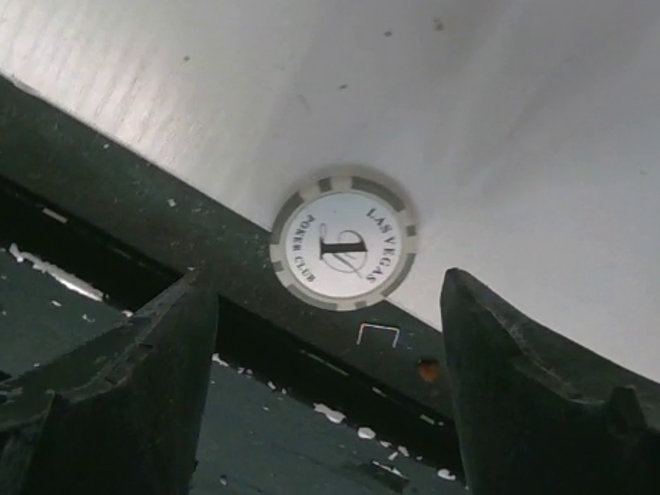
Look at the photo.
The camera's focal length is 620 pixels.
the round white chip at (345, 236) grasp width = 4.0 centimetres
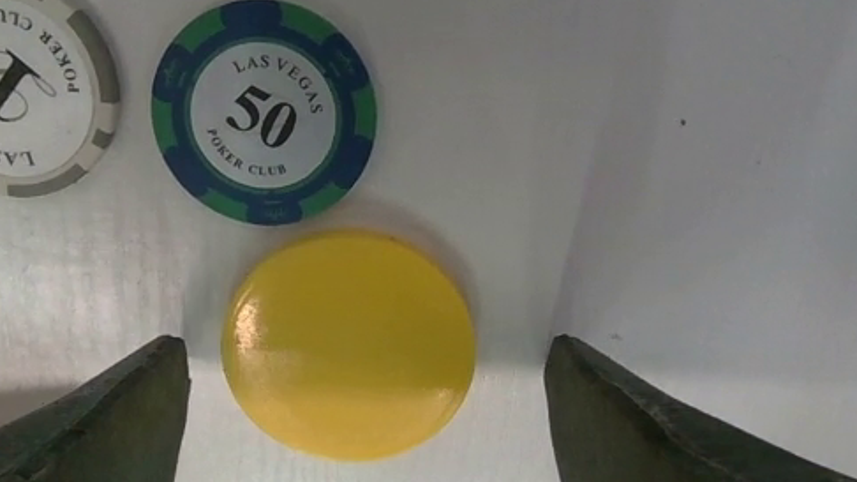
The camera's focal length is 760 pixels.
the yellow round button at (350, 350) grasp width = 4.9 centimetres
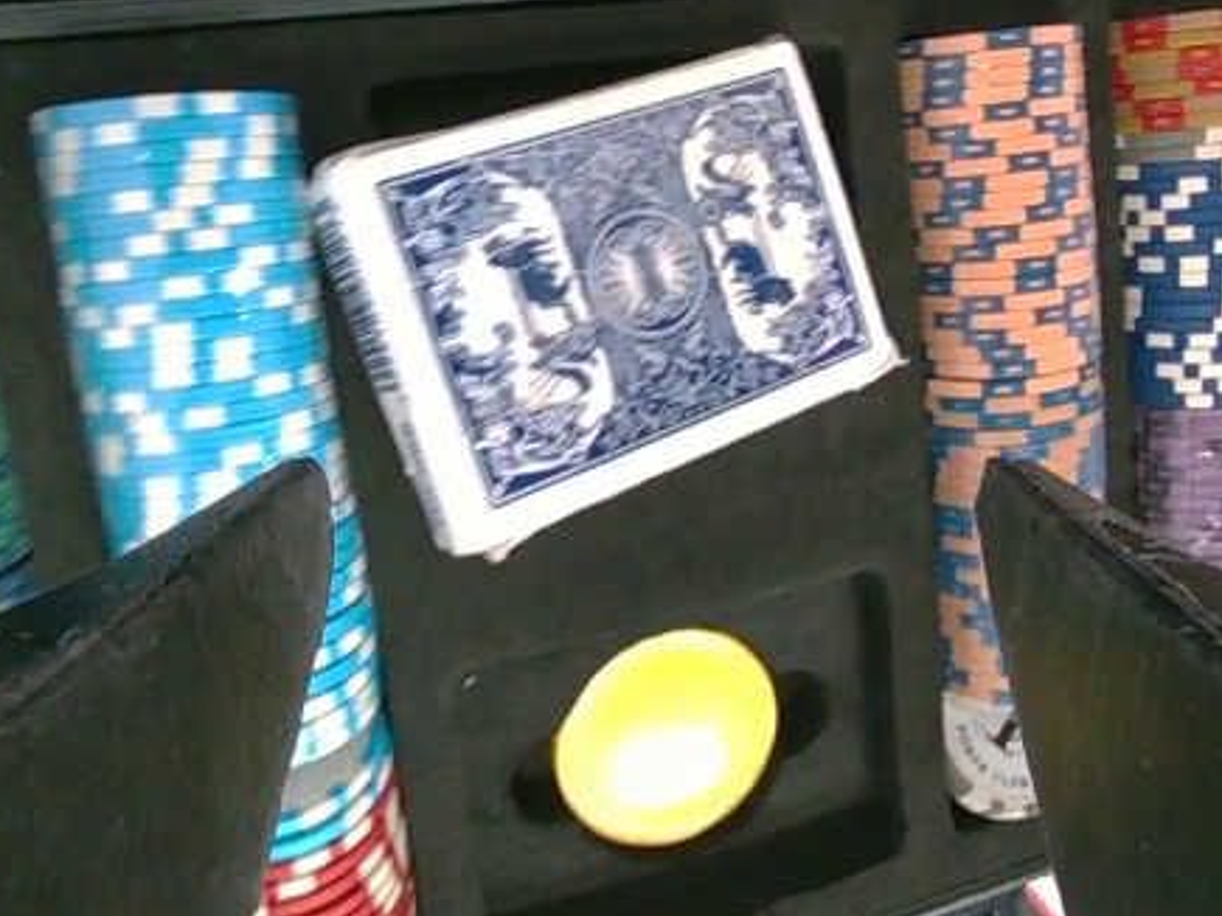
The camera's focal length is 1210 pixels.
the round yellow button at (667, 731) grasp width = 4.9 centimetres
